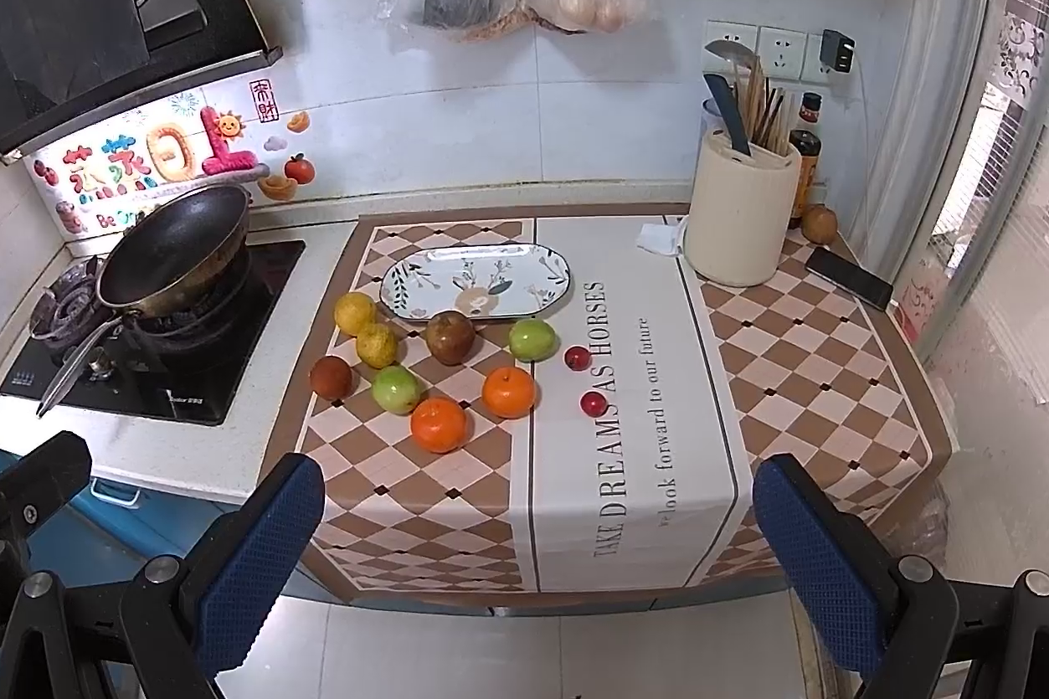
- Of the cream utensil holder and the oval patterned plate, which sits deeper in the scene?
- the oval patterned plate
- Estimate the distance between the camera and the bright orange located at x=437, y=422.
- 56.1 centimeters
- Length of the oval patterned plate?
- 28.4 centimeters
